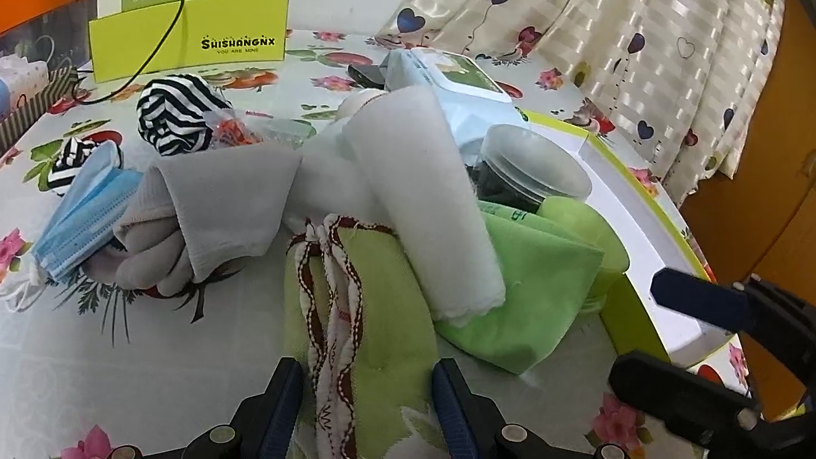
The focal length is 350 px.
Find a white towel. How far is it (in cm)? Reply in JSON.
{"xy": [399, 136], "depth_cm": 13.0}
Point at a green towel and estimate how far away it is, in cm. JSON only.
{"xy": [549, 269], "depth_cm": 12.0}
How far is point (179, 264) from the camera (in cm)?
12.6
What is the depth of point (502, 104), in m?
0.21
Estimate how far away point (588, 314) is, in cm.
14.2
